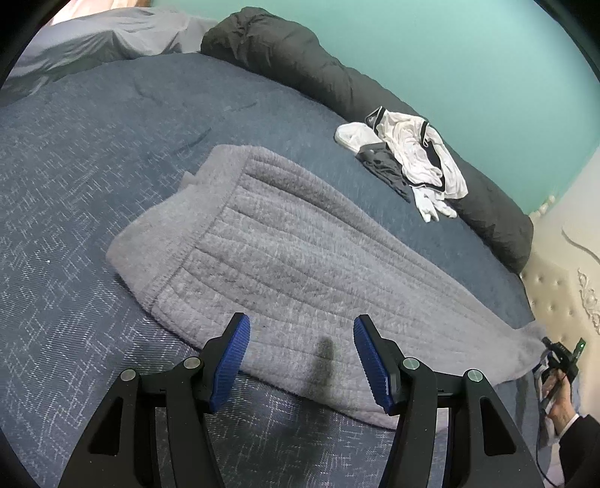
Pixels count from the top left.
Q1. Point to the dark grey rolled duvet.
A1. (338, 83)

